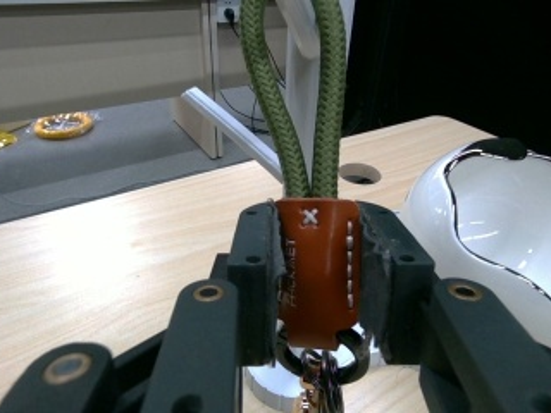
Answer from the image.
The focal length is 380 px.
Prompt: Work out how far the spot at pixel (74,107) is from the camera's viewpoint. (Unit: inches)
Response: Roughly 55.2 in

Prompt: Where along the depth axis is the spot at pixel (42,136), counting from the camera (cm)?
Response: Roughly 192.6 cm

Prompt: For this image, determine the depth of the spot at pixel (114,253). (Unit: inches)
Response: Roughly 12.3 in

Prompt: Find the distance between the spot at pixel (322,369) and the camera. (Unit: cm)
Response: Roughly 9.0 cm

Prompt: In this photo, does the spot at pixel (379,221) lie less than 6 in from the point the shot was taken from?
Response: Yes

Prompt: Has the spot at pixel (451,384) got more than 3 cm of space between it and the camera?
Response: Yes

